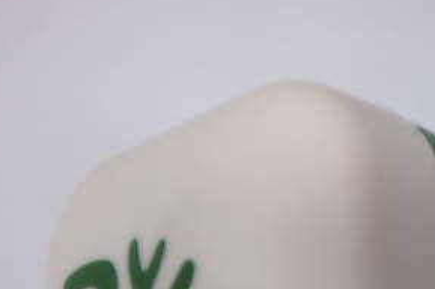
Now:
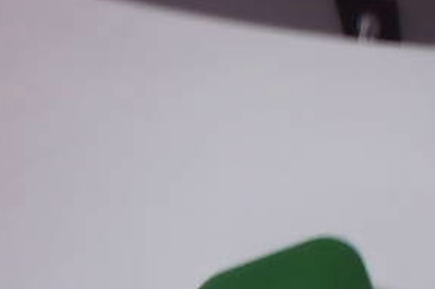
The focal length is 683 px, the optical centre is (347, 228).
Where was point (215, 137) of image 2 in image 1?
out of view
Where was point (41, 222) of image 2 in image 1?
out of view
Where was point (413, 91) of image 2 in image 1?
out of view
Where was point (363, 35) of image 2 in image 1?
out of view
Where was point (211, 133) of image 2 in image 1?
out of view
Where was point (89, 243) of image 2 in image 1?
out of view
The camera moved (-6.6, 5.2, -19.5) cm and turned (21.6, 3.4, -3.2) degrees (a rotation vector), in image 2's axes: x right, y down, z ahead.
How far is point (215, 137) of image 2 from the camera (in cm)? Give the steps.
In image 1: out of view, so can't triangulate
Depth ≈ 44.5 cm
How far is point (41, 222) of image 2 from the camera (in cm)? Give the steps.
In image 1: out of view, so can't triangulate
Depth ≈ 43.5 cm
